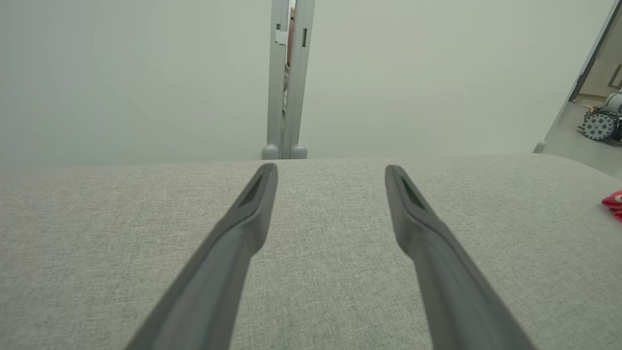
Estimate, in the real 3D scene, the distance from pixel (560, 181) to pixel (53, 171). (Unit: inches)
24.8 in
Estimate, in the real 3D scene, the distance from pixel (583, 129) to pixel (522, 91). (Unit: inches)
81.5 in
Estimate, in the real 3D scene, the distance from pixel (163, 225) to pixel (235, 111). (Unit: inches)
16.4 in
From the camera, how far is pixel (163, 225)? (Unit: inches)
8.3 in
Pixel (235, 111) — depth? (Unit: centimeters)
58.2 cm
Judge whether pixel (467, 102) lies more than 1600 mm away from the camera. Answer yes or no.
no
